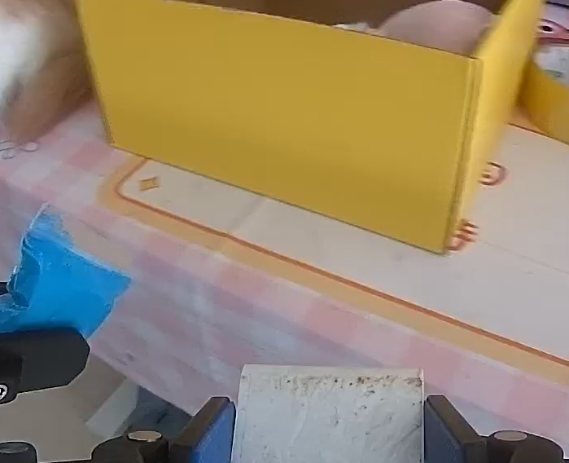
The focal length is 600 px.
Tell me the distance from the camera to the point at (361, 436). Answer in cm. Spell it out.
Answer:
Thirteen centimetres.
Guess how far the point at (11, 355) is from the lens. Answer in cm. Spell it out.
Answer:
Fifteen centimetres.
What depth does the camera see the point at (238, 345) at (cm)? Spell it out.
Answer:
Thirty-three centimetres.
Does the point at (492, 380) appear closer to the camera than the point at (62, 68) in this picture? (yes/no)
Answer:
Yes.
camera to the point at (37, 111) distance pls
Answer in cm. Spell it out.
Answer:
Forty-three centimetres.
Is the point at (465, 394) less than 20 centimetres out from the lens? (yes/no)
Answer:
No.
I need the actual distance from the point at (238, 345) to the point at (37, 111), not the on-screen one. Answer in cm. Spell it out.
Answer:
Twenty-four centimetres.
